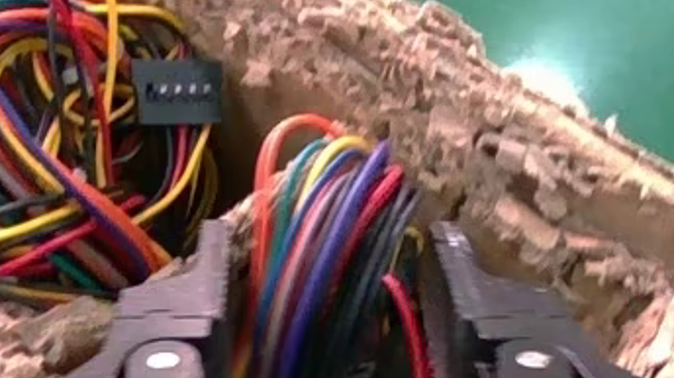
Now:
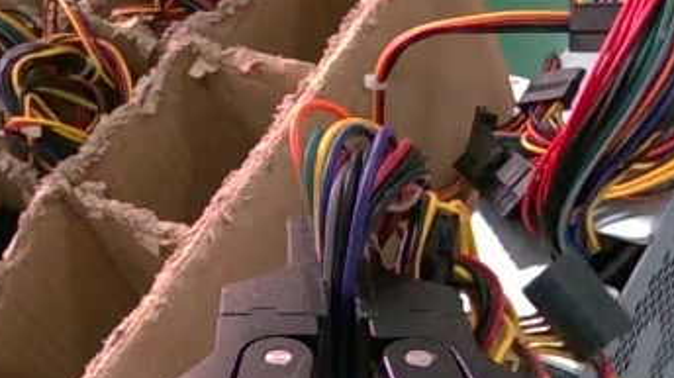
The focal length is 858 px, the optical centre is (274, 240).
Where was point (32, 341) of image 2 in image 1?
out of view
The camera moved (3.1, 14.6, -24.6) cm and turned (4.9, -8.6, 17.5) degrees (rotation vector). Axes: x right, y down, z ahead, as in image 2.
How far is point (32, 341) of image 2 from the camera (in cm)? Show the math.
In image 1: out of view, so can't triangulate
Estimated depth ~ 37.9 cm
